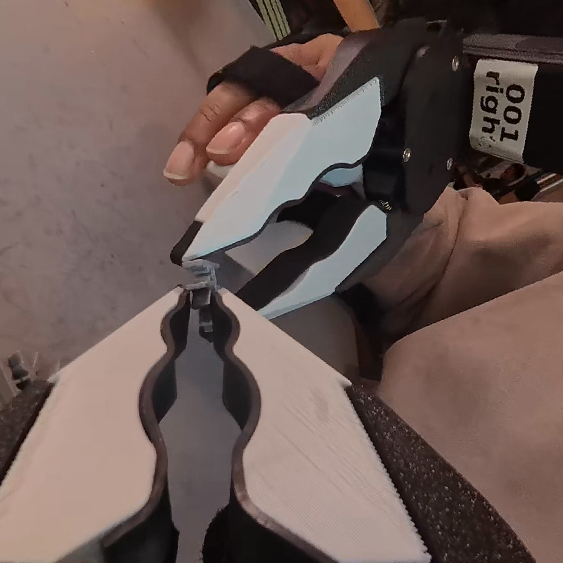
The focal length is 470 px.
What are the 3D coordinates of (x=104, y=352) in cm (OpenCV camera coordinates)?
(-4.0, 1.7, 9.9)

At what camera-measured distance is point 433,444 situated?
29.4 centimetres

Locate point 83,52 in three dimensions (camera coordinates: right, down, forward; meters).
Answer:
(-0.110, -0.121, 0.258)

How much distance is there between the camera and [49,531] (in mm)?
58

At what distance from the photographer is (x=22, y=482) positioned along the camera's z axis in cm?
6.5

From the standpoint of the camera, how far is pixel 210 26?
1.551ft

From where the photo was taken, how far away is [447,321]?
368mm

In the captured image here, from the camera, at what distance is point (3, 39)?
0.207 metres

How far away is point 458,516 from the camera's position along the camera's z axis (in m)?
0.071

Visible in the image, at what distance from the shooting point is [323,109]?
174 mm

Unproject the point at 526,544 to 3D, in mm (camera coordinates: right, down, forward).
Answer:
(120, 135, 242)

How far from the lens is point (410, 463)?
0.080 m
